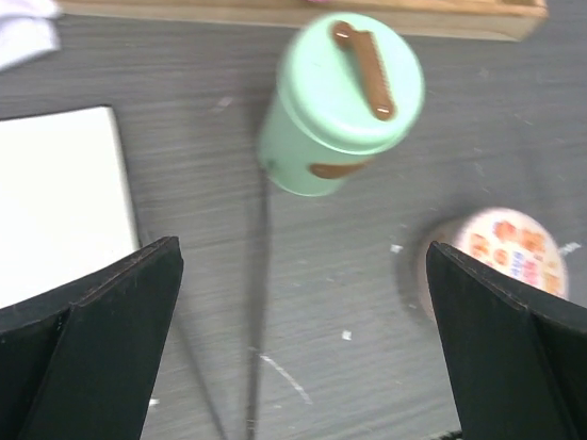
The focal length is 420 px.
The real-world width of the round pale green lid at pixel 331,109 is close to 10.4 centimetres.
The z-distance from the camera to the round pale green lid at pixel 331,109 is 29.0 centimetres.
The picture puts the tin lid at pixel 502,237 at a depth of 40.9 centimetres.
